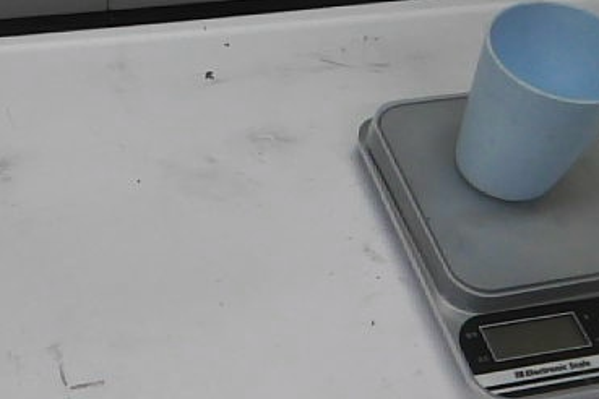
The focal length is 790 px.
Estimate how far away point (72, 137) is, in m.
0.496
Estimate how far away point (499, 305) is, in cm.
41.1
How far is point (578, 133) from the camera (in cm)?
38.7
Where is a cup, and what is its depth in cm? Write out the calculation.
Pixel: (542, 96)
Edges: (521, 200), (576, 9)
Apparent size = sqrt((576 - 521)**2 + (200 - 9)**2) = 199 px
Actual size ~ 9.9 cm
Depth = focal length * actual size / apparent size = 790 * 9.9 / 199 = 39.3 cm
